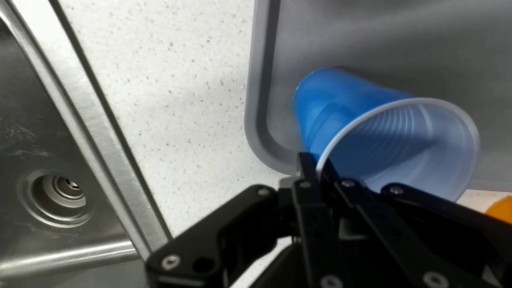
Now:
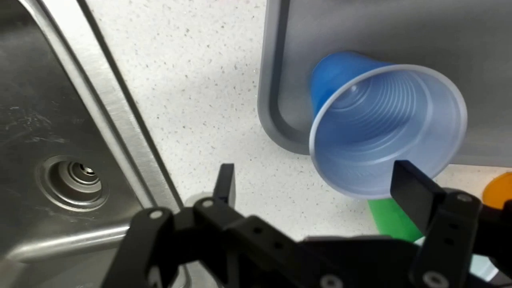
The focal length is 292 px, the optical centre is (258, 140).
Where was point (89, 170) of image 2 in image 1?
[75, 184]
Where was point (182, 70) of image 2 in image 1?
[166, 85]
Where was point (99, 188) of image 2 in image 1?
[84, 203]
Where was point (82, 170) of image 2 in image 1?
[67, 184]
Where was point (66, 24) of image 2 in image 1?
[43, 36]
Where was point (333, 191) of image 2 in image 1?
hidden
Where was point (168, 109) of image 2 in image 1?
[151, 125]
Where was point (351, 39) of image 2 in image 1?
[343, 56]
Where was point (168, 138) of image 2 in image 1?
[150, 155]
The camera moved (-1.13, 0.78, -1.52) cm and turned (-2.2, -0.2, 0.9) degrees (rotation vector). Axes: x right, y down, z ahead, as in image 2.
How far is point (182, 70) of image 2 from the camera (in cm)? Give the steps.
In image 1: (166, 85)
Lens distortion: small
Without the rotation = (166, 85) rotated by (2.2, 0.2, -0.9) degrees = (165, 75)
Disparity in x = 165 − 182 = -17 px
Pixels from centre = 165 − 258 = -93 px
Depth = (focal length × move right − pixels from centre × move ahead) ÷ disparity = (292 × (-1.13) − (-93) × (-1.52)) ÷ (-17) = (-329.96 − 141.36) ÷ (-17) = -471.32 ÷ (-17) = 27.7 cm
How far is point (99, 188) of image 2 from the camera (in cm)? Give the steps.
In image 1: (84, 203)
Lens distortion: small
Without the rotation = (84, 203) rotated by (2.2, 0.2, -0.9) degrees = (88, 194)
Disparity in x = 88 − 99 = -11 px
Pixels from centre = 88 − 258 = -170 px
Depth = (focal length × move right − pixels from centre × move ahead) ÷ disparity = (292 × (-1.13) − (-170) × (-1.52)) ÷ (-11) = (-329.96 − 258.4) ÷ (-11) = -588.36 ÷ (-11) = 53.5 cm
